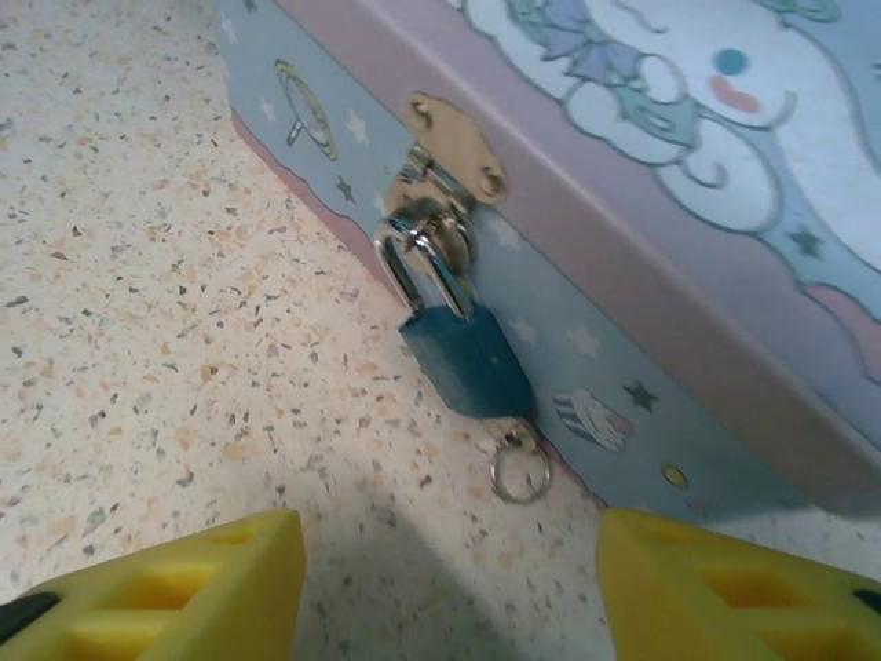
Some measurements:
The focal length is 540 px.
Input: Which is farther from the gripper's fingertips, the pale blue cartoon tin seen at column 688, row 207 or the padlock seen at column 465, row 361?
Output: The pale blue cartoon tin
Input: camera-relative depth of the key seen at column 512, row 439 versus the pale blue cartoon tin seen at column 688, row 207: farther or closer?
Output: Farther
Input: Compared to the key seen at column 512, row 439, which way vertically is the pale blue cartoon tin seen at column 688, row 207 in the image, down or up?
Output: Up
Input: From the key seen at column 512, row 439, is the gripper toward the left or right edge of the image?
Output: Left
